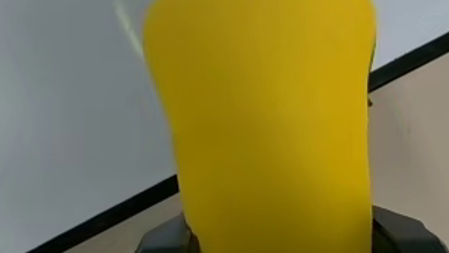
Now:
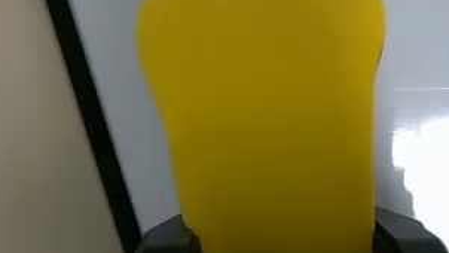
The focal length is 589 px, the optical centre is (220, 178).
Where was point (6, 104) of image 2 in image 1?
out of view
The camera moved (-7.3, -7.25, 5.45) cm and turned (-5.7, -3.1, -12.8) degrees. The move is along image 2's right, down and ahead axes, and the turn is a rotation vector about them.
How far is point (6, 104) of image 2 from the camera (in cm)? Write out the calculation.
Match in image 1: out of view, so can't triangulate
Estimated depth ≈ 10.8 cm
